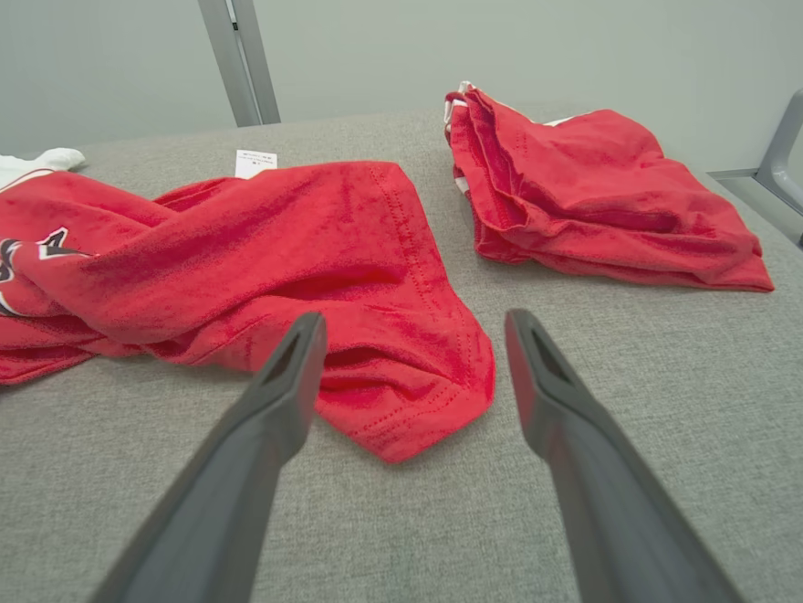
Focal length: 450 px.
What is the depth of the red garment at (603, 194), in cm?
25.1
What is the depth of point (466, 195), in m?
0.306
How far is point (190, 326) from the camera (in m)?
0.189
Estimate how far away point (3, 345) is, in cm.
20.1
